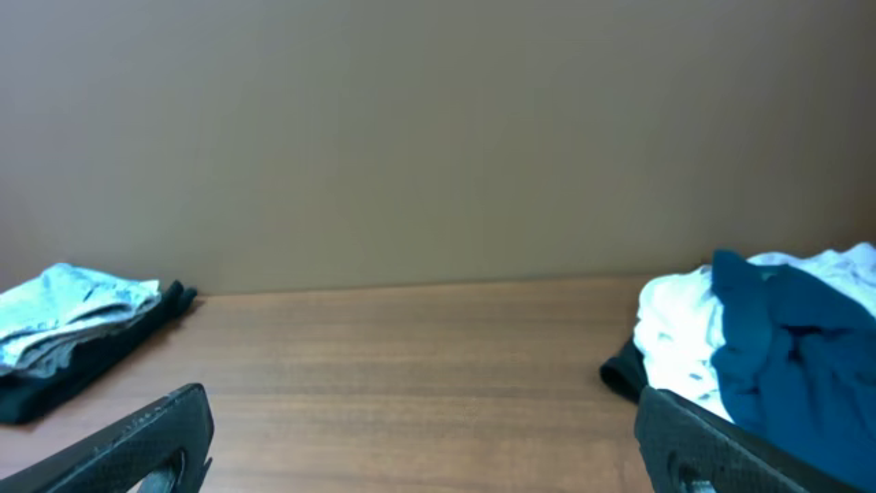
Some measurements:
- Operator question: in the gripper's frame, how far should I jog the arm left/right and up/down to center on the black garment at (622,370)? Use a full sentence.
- To center the black garment at (622,370) on the tool axis, the gripper moves 169 millimetres right and 198 millimetres down.
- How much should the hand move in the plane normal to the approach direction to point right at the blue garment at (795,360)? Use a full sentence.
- To line the gripper up with the blue garment at (795,360) in its own frame, it should move 304 millimetres right and 171 millimetres down.
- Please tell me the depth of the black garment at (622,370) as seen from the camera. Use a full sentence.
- The black garment at (622,370) has a depth from the camera of 401 millimetres.
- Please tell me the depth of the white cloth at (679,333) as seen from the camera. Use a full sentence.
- The white cloth at (679,333) has a depth from the camera of 446 millimetres.
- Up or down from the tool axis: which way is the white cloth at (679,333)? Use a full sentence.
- To aim directly at the white cloth at (679,333), the end effector must shift, in its own frame, down.
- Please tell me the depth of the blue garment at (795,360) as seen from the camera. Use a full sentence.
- The blue garment at (795,360) has a depth from the camera of 371 millimetres.
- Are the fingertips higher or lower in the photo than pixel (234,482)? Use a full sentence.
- In the photo, the fingertips appear higher than pixel (234,482).
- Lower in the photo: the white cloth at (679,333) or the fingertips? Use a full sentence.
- The fingertips are lower in the photo.
